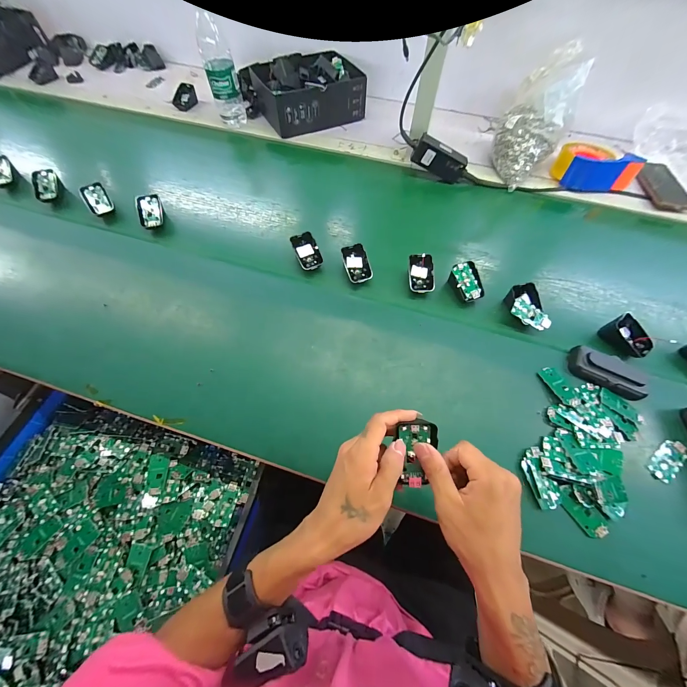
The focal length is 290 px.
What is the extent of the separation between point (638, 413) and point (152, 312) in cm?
77.4

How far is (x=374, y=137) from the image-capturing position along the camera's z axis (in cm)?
73.9

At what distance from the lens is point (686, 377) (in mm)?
471

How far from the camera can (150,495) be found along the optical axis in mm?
466

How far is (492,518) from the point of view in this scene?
0.246 meters

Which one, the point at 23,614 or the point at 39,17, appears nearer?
the point at 23,614

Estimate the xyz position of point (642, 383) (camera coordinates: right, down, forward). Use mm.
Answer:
(442, 59, 432)

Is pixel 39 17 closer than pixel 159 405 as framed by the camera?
No

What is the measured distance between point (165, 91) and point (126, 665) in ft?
3.940

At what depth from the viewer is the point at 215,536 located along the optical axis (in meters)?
0.451

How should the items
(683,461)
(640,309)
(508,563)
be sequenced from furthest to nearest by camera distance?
1. (640,309)
2. (683,461)
3. (508,563)

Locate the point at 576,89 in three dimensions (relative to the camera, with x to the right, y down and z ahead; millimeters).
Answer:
(406, -441, 508)

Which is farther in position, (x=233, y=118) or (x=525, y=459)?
(x=233, y=118)

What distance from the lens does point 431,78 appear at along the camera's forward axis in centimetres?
55.6

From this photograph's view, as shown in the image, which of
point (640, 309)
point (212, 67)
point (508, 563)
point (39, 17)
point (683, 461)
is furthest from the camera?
point (39, 17)

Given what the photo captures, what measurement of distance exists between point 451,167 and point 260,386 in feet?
1.989

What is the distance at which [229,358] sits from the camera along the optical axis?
470 mm

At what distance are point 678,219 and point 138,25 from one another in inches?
64.48

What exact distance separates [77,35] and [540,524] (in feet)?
5.939

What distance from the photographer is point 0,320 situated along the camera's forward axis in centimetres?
45.9

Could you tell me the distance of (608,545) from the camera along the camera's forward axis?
38.7 cm

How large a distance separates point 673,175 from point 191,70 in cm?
134.5

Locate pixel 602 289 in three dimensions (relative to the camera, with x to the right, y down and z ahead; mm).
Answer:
(481, -100, 542)
